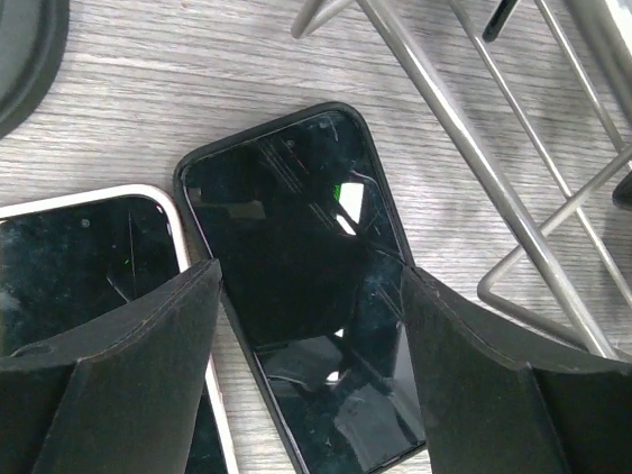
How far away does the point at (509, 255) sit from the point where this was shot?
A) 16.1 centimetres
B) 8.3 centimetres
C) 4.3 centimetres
A
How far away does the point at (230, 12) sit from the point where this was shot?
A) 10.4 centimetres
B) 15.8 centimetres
B
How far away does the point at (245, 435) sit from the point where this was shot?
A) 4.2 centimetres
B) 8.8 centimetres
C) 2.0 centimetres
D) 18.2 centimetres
D
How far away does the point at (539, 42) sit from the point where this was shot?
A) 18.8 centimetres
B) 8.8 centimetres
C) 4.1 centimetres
A
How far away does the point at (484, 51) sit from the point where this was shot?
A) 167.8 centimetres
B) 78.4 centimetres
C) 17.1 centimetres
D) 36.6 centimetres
C
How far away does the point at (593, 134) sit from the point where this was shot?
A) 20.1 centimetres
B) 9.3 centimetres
A
